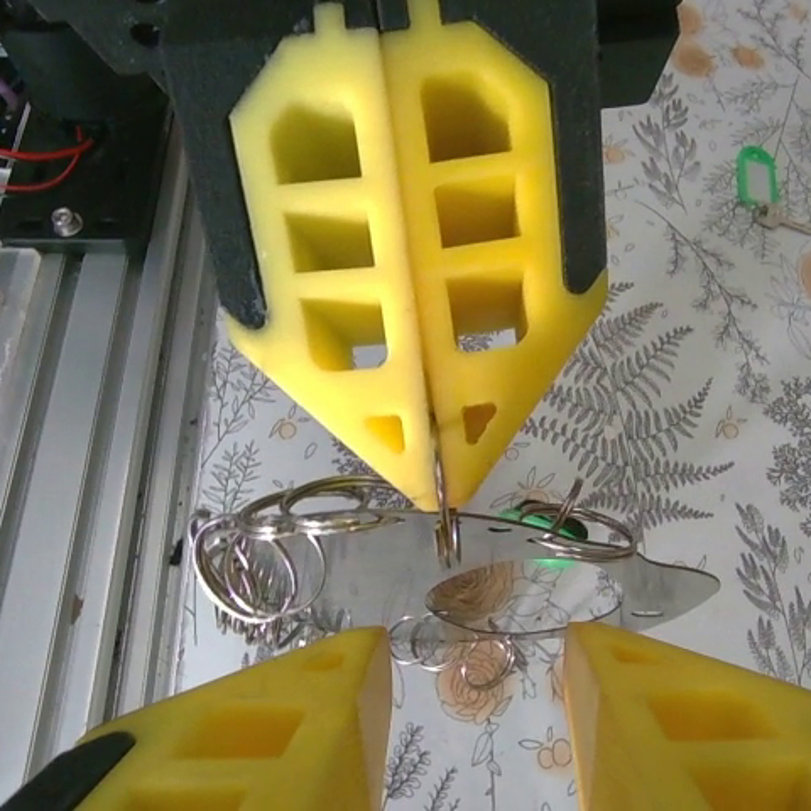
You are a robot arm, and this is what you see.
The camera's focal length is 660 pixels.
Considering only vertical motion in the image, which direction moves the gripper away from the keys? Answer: Down
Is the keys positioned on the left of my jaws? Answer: No
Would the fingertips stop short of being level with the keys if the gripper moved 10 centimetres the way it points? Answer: Yes
